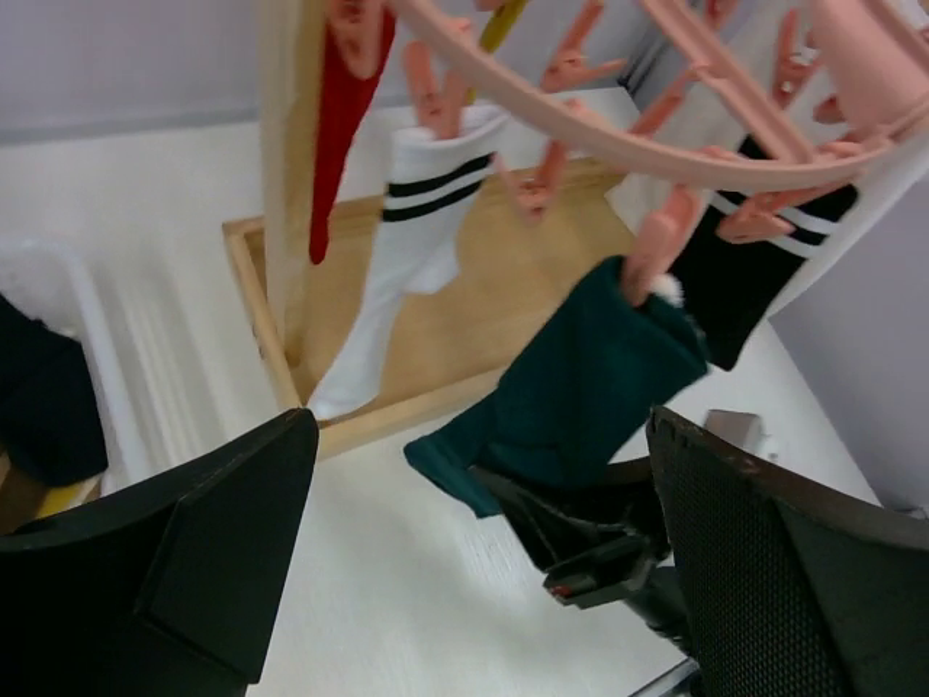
Question: how far the red sock at 346,95 from gripper fingers
(Unit: cm) Round it.
Answer: 20cm

Question: If you want to line up with the white sock at 437,174, is it a left or a right move?
Answer: left

Question: Tell me the gap between the fingertips and the white basket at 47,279. (Unit: cm) Round it.
Answer: 45cm

Question: Give the depth of the white sock at 437,174 relative to the camera. (Unit: cm) Round it.
Answer: 26cm

